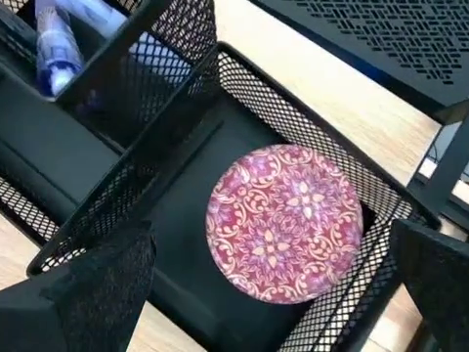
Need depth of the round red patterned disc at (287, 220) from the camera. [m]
0.122 m.
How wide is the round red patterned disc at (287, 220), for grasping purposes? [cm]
6.1 cm.
